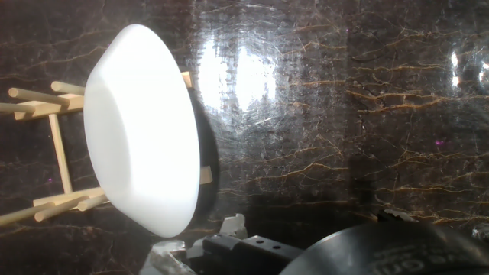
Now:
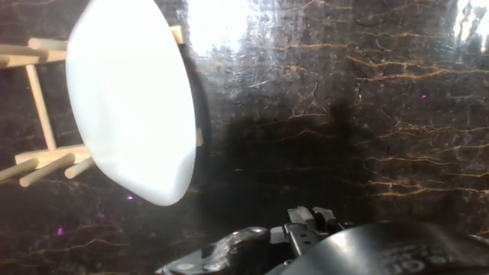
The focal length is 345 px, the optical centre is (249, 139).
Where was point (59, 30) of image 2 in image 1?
[80, 82]
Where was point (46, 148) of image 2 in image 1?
[62, 193]
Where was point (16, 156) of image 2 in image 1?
[34, 201]
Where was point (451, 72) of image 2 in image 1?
[450, 99]
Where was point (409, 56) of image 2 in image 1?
[407, 86]
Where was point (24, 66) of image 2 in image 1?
[47, 115]
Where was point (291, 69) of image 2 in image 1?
[294, 105]
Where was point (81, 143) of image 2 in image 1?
[96, 185]
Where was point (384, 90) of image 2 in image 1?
[387, 120]
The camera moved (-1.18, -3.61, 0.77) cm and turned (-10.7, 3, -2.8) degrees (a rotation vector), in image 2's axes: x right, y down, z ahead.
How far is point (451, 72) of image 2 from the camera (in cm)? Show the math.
Match in image 1: (450, 99)
Lens distortion: small
With the camera's turn undone = (450, 99) rotated by (10.7, -3, 2.8) degrees = (437, 43)
Disparity in y = 43 - 72 = -29 px
Pixels from centre = 43 - 139 = -96 px
Depth = (focal length × move down - pixels from centre × move ahead) / disparity = (345 × (-3.61) - (-96) × 0.77) / (-29) = (-1245.45 - (-73.92)) / (-29) = -1171.53 / (-29) = 40.4 cm
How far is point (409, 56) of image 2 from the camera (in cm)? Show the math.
Match in image 1: (407, 86)
Lens distortion: small
With the camera's turn undone = (407, 86) rotated by (10.7, -3, 2.8) degrees = (396, 27)
Disparity in y = 27 - 56 = -29 px
Pixels from centre = 27 - 139 = -112 px
Depth = (focal length × move down - pixels from centre × move ahead) / disparity = (345 × (-3.61) - (-112) × 0.77) / (-29) = (-1245.45 - (-86.24)) / (-29) = -1159.21 / (-29) = 40.0 cm
